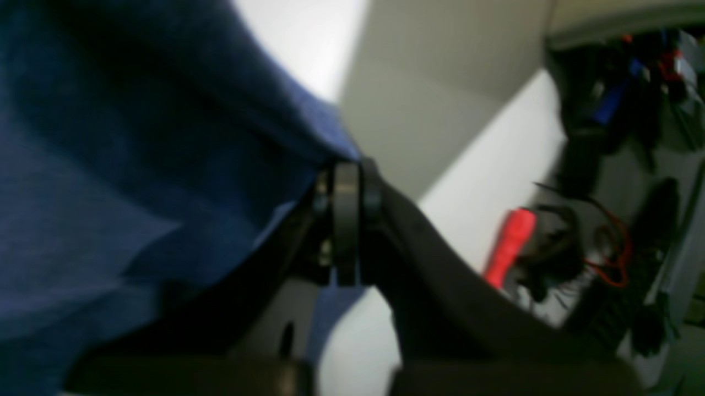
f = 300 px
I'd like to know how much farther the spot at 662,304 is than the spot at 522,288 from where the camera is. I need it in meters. 0.193 metres
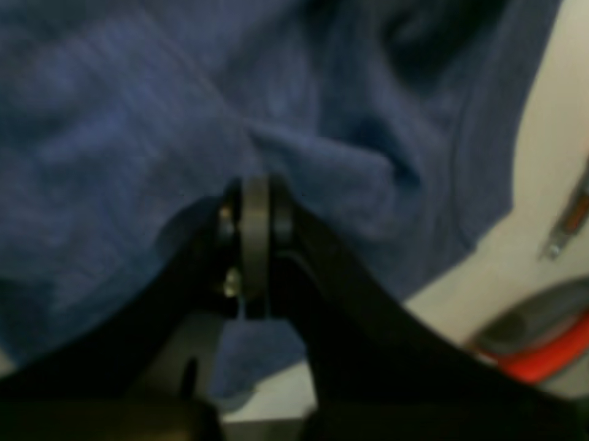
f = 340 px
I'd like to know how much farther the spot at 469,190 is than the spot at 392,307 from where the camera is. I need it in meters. 0.117 metres
